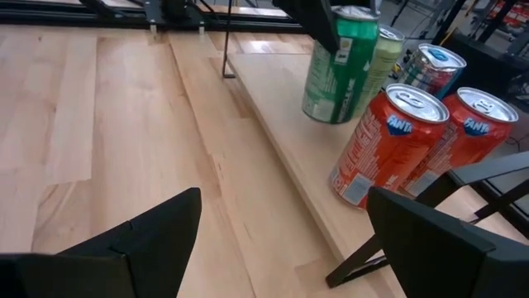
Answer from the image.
Prompt: Sideways adjustment for the green aluminium drink can at x=336, y=75? Use cm. No need to be exact.
Response: Right by 7 cm.

Prompt: Lateral offset, tool tip to the canned beverage at x=483, y=116? Use cm. No need to be exact.
Response: Right by 19 cm.

Prompt: How far to go forward till I'm level with the canned beverage at x=483, y=116? Use cm. No need to be exact.
Response: 14 cm.

Prompt: What is the depth gap between the gripper fingertips and the green aluminium drink can at x=336, y=75, along the approach direction only? Use cm. No need to be exact.
Response: 19 cm.

